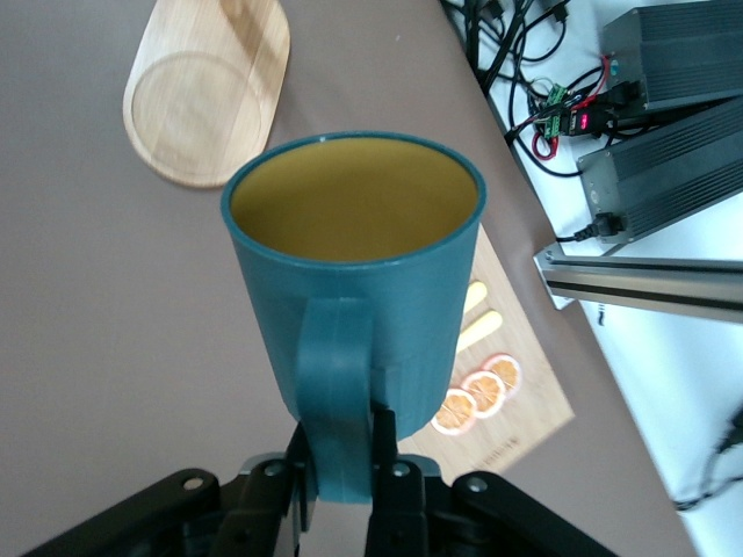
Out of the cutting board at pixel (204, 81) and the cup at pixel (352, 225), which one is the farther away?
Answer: cutting board
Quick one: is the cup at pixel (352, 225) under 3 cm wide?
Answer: No.
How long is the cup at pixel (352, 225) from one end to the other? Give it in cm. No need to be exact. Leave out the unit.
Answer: 11
